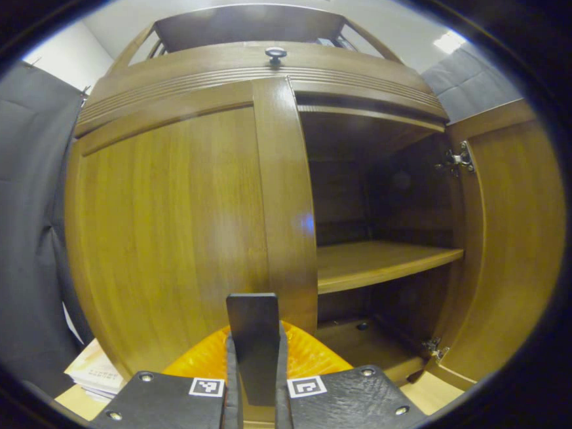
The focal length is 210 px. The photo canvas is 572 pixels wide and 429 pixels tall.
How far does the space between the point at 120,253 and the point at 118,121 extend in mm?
175

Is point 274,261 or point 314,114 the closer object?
point 274,261

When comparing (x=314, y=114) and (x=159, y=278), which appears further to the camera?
(x=314, y=114)

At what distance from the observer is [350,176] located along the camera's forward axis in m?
0.573

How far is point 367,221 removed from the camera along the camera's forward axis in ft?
1.918

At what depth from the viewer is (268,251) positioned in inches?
6.77

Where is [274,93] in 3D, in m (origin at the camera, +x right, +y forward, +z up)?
(-0.006, 0.175, 0.134)

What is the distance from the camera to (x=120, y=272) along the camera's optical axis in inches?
6.40

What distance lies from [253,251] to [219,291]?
0.053m

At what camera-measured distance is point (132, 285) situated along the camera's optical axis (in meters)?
0.163

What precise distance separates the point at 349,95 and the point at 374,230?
17.08 inches

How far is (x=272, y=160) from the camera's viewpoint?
0.173 meters

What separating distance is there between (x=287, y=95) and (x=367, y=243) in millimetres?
425

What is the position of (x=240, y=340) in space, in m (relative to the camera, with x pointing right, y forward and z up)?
(-0.025, 0.106, -0.089)

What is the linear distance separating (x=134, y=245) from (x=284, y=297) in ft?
0.507

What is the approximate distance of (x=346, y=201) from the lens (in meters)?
0.577

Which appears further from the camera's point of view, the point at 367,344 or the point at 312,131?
the point at 367,344

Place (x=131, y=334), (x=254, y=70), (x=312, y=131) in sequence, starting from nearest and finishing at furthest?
(x=131, y=334) < (x=254, y=70) < (x=312, y=131)

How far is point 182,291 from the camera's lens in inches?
6.58

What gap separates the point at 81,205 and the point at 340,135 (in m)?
0.396

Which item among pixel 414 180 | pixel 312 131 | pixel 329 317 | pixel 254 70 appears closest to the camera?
pixel 254 70

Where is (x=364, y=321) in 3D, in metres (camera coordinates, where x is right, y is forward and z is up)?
(0.258, 0.539, -0.363)

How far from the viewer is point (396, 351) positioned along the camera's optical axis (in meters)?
0.345
